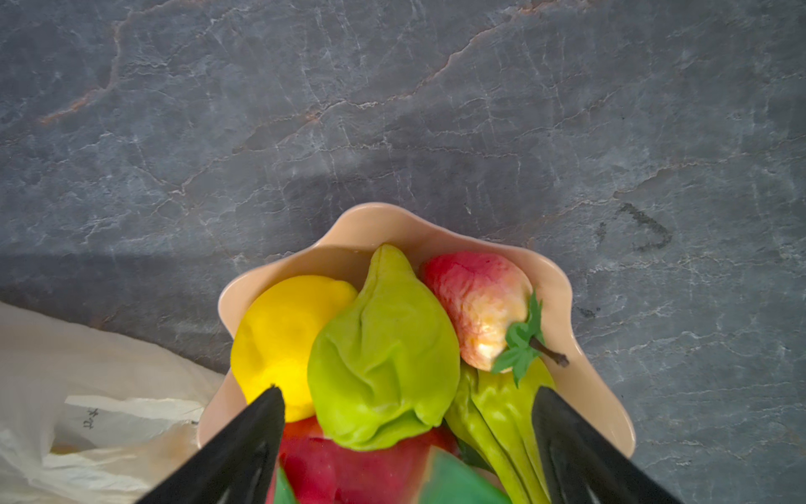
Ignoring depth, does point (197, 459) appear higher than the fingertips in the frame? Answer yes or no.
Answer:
No.
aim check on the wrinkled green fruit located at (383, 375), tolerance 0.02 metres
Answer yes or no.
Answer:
Yes.
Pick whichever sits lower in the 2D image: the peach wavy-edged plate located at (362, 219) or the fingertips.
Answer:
The fingertips.
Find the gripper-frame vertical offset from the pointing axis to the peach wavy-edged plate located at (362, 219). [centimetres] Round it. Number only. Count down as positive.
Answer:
-3
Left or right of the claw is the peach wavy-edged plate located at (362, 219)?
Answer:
left
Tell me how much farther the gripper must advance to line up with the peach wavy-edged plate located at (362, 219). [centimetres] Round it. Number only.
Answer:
8
